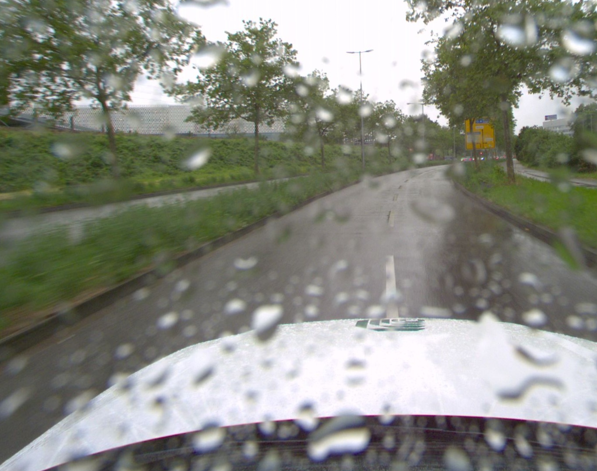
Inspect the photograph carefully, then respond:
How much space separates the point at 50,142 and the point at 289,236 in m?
44.1

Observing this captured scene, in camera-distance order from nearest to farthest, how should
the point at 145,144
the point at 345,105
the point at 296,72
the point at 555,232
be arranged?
the point at 555,232 → the point at 296,72 → the point at 345,105 → the point at 145,144

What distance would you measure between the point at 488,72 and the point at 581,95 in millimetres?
5385

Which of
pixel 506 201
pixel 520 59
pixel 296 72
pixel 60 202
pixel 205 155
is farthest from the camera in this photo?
pixel 205 155

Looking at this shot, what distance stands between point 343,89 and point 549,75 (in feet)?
121

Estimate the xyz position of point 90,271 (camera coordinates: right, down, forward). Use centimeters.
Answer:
(-212, 31, 516)

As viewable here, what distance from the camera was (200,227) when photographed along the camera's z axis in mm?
7724

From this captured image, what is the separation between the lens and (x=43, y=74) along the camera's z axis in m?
18.5

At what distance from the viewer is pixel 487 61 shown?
1504 cm

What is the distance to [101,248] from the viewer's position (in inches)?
235

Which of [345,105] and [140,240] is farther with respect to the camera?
[345,105]

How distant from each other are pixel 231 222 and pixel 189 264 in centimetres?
221

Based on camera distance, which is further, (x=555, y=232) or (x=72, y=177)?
(x=72, y=177)

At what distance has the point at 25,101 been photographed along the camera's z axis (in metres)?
21.1

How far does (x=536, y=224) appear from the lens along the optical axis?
804 centimetres

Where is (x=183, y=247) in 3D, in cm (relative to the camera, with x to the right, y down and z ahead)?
(-165, 13, 704)

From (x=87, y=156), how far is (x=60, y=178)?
18.1ft

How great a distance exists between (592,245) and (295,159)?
71.0 m

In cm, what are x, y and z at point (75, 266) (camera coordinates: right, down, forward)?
(-226, 26, 517)

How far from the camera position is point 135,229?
6.50 m

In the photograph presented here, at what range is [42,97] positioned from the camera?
23450 mm

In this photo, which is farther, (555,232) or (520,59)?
(520,59)

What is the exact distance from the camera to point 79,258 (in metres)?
5.77
